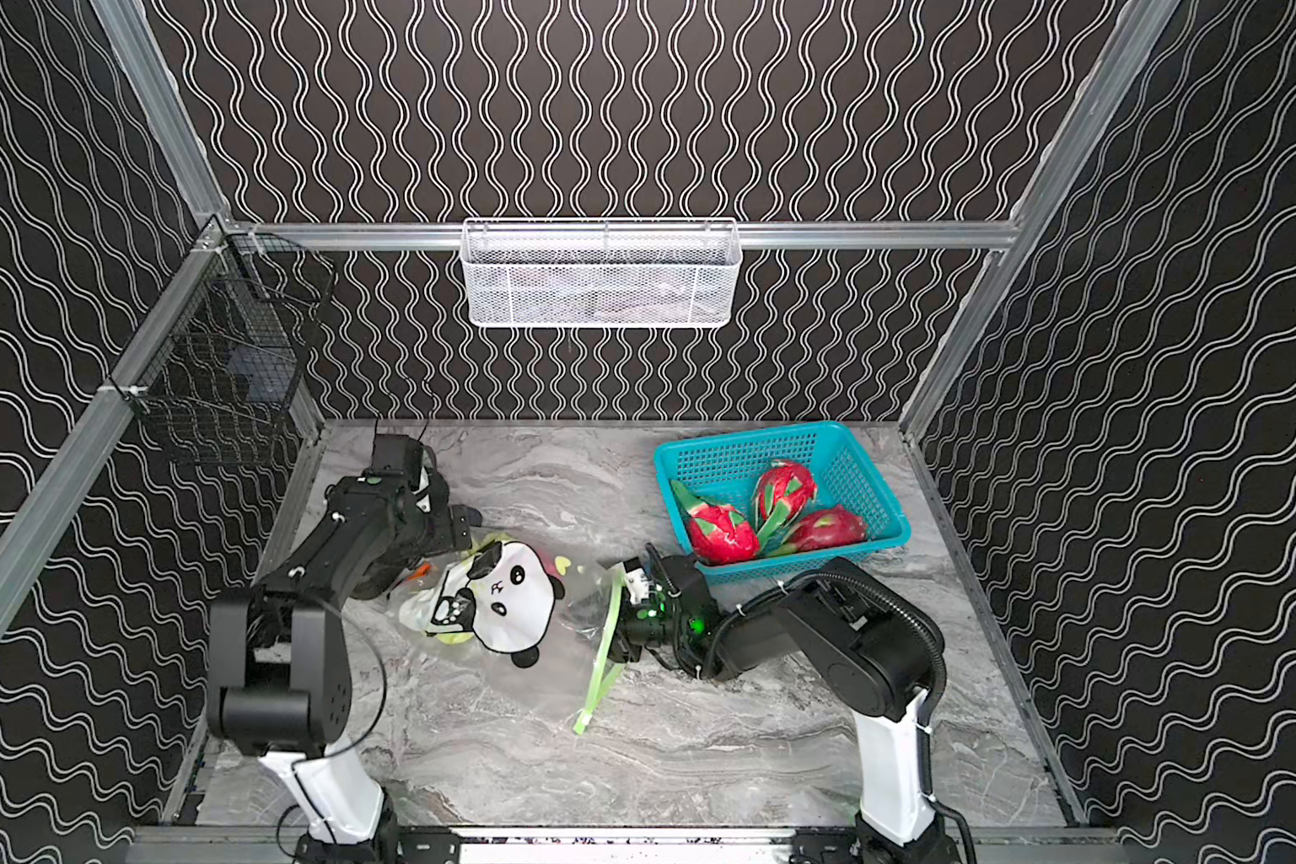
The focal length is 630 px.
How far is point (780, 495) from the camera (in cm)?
102.5
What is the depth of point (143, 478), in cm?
79.8
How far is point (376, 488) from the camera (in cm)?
68.3
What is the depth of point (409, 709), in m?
0.886
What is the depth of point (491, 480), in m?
1.152
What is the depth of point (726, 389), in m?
1.217
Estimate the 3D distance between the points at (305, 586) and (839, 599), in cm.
49.2
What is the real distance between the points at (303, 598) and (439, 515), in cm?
37.2
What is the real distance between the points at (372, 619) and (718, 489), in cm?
62.2
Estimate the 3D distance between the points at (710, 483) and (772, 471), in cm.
11.4
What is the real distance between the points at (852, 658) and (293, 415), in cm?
108.3
